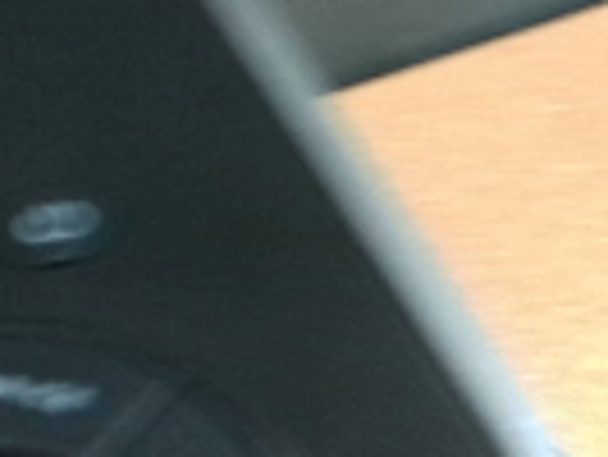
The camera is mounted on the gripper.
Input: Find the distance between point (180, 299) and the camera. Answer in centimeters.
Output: 14.9 cm
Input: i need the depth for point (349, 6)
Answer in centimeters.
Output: 61.0 cm
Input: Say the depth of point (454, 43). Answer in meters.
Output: 0.656 m
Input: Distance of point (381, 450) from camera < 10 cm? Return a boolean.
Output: false
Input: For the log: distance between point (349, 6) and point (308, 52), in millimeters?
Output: 27 mm
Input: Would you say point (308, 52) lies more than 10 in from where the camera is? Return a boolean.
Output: true
